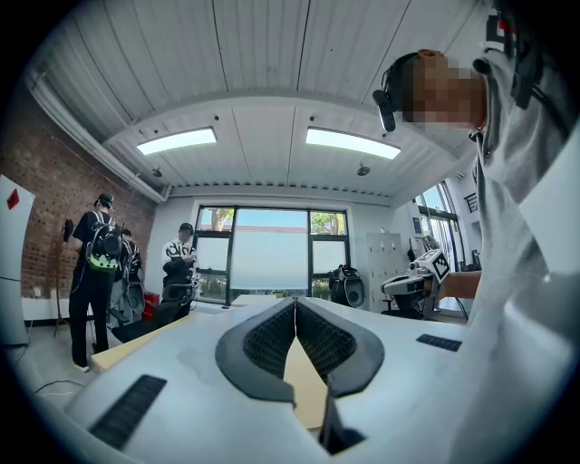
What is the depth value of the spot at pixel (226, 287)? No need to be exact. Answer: Approx. 272 cm.
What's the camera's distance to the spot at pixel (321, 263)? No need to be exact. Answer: Approx. 313 cm.
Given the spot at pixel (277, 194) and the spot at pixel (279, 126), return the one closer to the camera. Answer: The spot at pixel (279, 126).
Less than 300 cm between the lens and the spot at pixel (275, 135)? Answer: Yes.
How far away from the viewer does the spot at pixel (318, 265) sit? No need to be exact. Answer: Approx. 311 cm.
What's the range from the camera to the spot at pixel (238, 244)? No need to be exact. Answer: Approx. 298 cm.
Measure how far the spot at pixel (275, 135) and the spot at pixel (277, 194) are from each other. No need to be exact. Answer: Approx. 138 cm.
